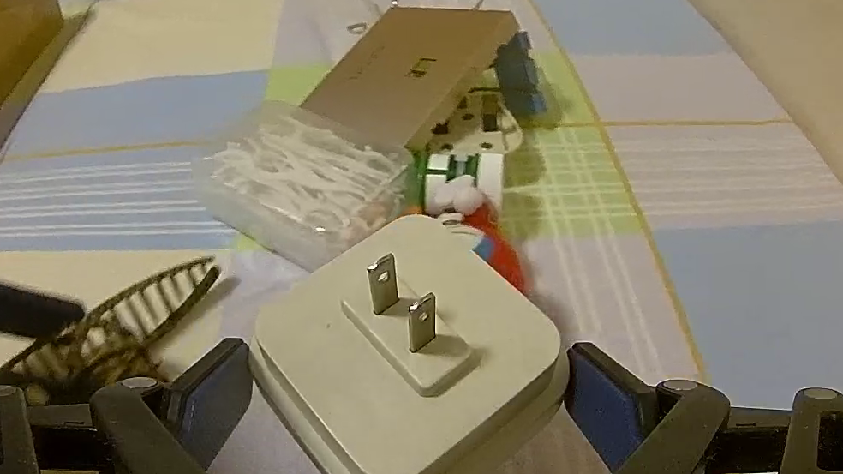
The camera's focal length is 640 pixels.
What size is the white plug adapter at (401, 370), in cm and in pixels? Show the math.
True span: about 5.3 cm
Edge pixels: (301, 443), (514, 290)
Span in the image = sqrt((514 - 301)^2 + (443 - 290)^2) = 262 px
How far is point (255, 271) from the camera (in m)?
0.25
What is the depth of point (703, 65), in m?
0.35
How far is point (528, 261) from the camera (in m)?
0.25
